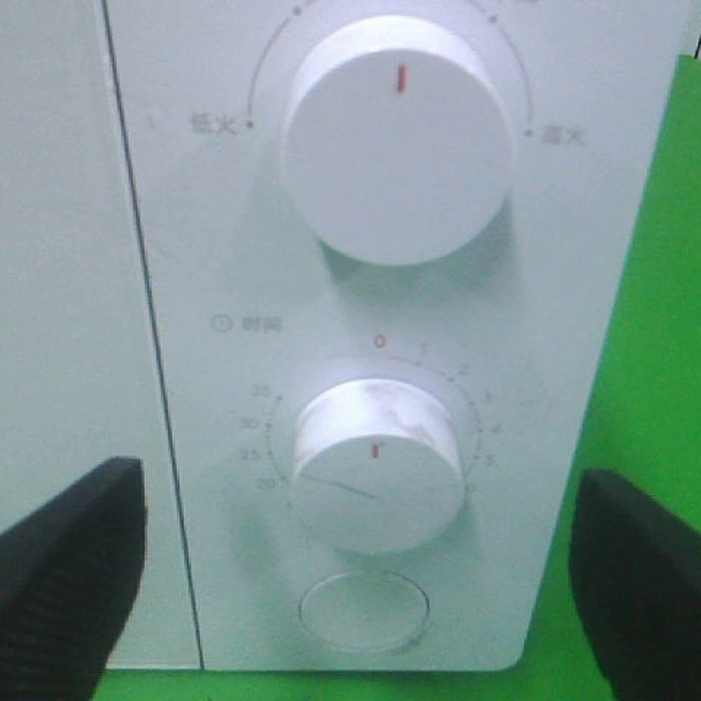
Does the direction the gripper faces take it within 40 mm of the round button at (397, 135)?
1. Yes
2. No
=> 2
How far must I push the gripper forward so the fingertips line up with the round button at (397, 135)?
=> 0.014 m
